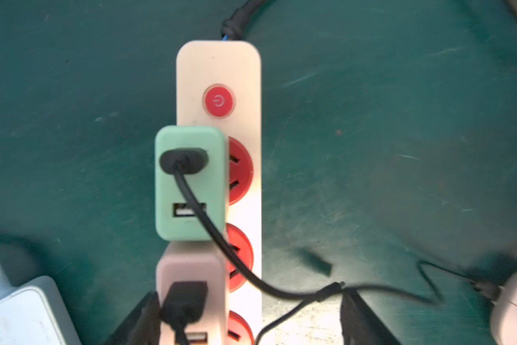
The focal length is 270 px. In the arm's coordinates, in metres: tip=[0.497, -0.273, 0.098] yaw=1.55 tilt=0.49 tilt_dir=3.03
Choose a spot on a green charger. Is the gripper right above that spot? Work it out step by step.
Green charger: pixel (191, 182)
Where the gripper would land: (245, 243)
Offset right in the picture ≈ -0.021 m
Offset up in the picture ≈ 0.037 m
Picture right, in the arm's axes = (cos(yaw), sin(yaw)) = (cos(1.55), sin(1.55)) = (0.021, 1.000)
Picture up, in the arm's axes = (-sin(yaw), cos(yaw)) = (-1.000, 0.021)
Move = offset right × picture right + offset up × picture up = -0.021 × (0.021, 1.000) + 0.037 × (-1.000, 0.021) = (-0.037, -0.020) m
New position = tip + move = (0.497, -0.273) + (-0.037, -0.020) = (0.460, -0.293) m
Length of the move = √((-0.037)² + (-0.020)²) = 0.042 m
Lined up (within 0.02 m)? 0.042 ≥ 0.02, so no
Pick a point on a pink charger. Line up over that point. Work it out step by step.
Pink charger: pixel (191, 268)
Where the gripper would land: (245, 243)
Offset right in the picture ≈ -0.021 m
Offset up in the picture ≈ 0.009 m, ignoring height (the point only appears below the landing spot because of the viewpoint)
Picture right, in the arm's axes = (cos(yaw), sin(yaw)) = (cos(1.55), sin(1.55)) = (0.021, 1.000)
Picture up, in the arm's axes = (-sin(yaw), cos(yaw)) = (-1.000, 0.021)
Move = offset right × picture right + offset up × picture up = -0.021 × (0.021, 1.000) + 0.009 × (-1.000, 0.021) = (-0.009, -0.021) m
New position = tip + move = (0.497, -0.273) + (-0.009, -0.021) = (0.488, -0.294) m
Length of the move = √((-0.009)² + (-0.021)²) = 0.023 m
Lined up before the move (within 0.02 m)? 0.023 ≥ 0.02, so no
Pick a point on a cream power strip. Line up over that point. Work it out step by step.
Cream power strip: pixel (219, 67)
Where the gripper would land: (245, 243)
Offset right in the picture ≈ -0.014 m
Offset up in the picture ≈ 0.089 m
Picture right, in the arm's axes = (cos(yaw), sin(yaw)) = (cos(1.55), sin(1.55)) = (0.021, 1.000)
Picture up, in the arm's axes = (-sin(yaw), cos(yaw)) = (-1.000, 0.021)
Move = offset right × picture right + offset up × picture up = -0.014 × (0.021, 1.000) + 0.089 × (-1.000, 0.021) = (-0.089, -0.012) m
New position = tip + move = (0.497, -0.273) + (-0.089, -0.012) = (0.408, -0.285) m
Length of the move = √((-0.089)² + (-0.012)²) = 0.090 m
Lined up before the move (within 0.02 m)? 0.090 ≥ 0.02, so no
